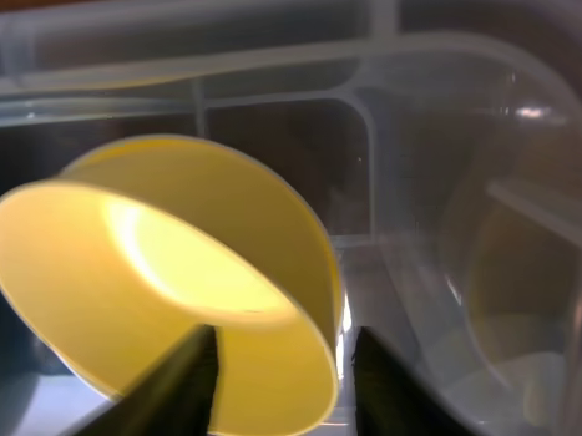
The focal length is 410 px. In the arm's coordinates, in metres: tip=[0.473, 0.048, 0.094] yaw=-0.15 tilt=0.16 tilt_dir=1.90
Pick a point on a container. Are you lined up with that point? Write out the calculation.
Container: pixel (449, 107)
Where the gripper would land: (297, 224)
Error right in the picture ≈ 0.064 m
Error up in the picture ≈ 0.054 m
Picture right, in the arm's axes = (cos(yaw), sin(yaw)) = (cos(-0.15), sin(-0.15)) = (0.989, -0.149)
Picture up, in the arm's axes = (-sin(yaw), cos(yaw)) = (0.149, 0.989)
Move = error right × picture right + error up × picture up = 0.064 × (0.989, -0.149) + 0.054 × (0.149, 0.989) = (0.071, 0.044) m
Target = tip + move = (0.473, 0.048) + (0.071, 0.044) = (0.544, 0.092) m
Length of the move = √(0.071² + 0.044²) = 0.084 m
Lined up (within 0.02 m)? 0.084 ≥ 0.02, so no
